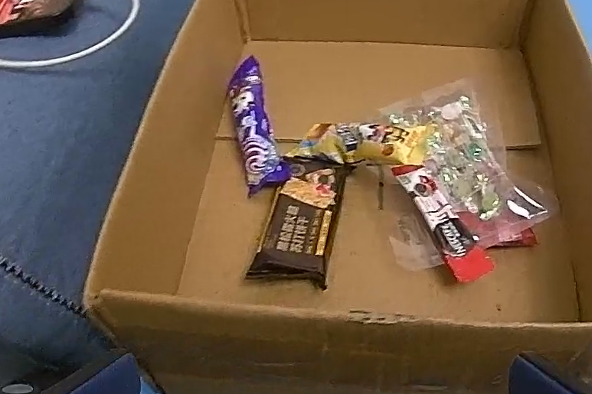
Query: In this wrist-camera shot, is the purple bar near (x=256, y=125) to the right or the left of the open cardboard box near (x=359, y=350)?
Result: left
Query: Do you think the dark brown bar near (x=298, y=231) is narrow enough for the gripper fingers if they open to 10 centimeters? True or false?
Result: true
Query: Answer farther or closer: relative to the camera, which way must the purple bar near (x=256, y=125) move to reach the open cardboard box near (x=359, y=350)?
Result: closer
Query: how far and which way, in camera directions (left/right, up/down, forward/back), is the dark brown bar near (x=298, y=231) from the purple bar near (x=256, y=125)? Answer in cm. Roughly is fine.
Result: right by 4 centimeters, down by 8 centimeters, back by 6 centimeters
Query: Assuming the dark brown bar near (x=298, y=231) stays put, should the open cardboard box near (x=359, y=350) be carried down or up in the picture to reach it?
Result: up
